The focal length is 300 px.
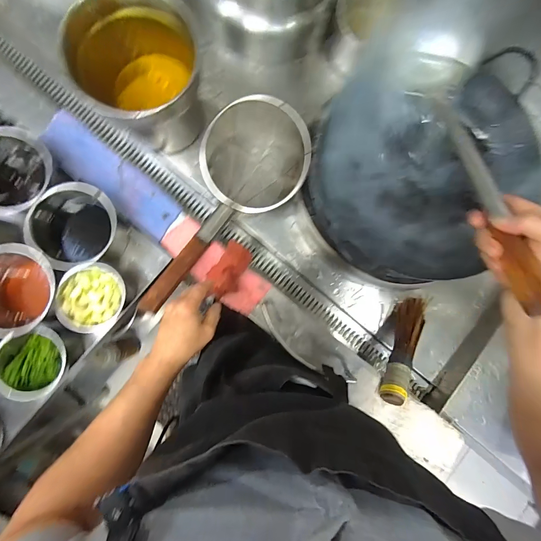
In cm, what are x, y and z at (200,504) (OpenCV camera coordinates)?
(-4.8, 16.1, 20.7)

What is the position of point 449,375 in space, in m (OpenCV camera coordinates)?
(0.432, 0.253, 0.724)

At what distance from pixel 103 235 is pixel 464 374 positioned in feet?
2.857

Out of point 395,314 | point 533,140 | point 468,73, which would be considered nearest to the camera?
point 468,73

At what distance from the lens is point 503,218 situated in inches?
12.56

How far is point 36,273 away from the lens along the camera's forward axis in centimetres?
66.7

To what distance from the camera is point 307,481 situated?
223 millimetres

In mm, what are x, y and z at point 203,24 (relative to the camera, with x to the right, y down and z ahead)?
(-156, -568, 694)

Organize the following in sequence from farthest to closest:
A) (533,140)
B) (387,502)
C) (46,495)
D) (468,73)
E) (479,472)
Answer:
(479,472) → (533,140) → (468,73) → (46,495) → (387,502)

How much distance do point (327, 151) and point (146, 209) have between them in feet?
1.297

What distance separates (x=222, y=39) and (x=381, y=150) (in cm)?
50.2

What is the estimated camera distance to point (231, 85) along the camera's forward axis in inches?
31.16

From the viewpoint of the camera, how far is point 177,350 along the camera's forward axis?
40.5 centimetres

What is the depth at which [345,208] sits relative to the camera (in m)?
0.561

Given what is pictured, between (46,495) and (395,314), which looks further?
(395,314)

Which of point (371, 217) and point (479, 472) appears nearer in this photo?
point (371, 217)

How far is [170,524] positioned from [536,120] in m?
1.120

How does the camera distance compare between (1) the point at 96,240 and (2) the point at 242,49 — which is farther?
(2) the point at 242,49

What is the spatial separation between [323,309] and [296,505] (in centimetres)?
54.7

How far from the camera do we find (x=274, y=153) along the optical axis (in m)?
0.699

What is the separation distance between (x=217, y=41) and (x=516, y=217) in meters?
0.749

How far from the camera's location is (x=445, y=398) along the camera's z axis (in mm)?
698

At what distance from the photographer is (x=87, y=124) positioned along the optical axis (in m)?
0.702
